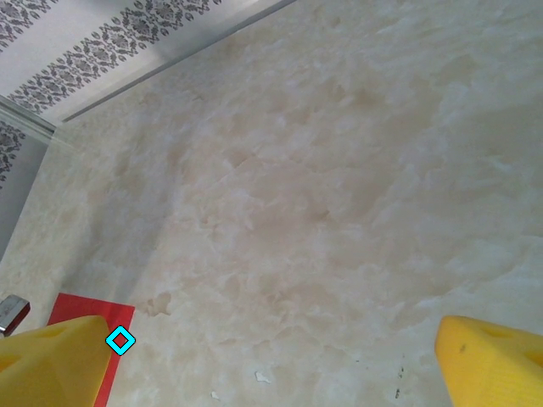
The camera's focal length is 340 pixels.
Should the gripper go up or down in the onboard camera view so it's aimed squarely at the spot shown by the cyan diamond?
down
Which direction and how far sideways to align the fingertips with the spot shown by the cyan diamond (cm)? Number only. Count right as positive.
-18.3
